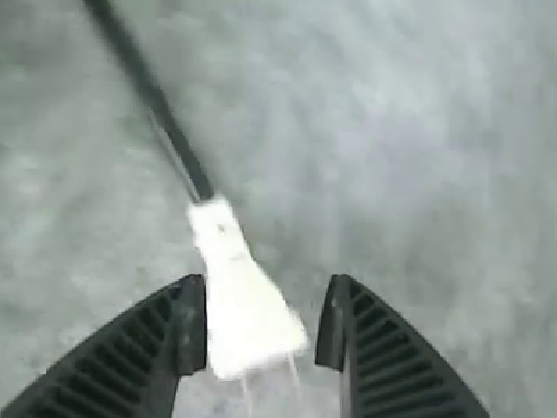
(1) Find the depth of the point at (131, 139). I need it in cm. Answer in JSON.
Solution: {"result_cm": 14.4}
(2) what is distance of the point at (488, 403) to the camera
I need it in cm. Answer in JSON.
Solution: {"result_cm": 17.3}
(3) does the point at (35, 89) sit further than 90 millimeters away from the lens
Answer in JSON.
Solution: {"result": true}
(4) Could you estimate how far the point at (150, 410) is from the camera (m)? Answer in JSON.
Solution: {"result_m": 0.096}
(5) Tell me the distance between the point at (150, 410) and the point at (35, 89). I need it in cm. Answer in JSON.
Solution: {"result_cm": 7.9}
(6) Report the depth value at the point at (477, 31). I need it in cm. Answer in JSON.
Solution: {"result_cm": 14.7}
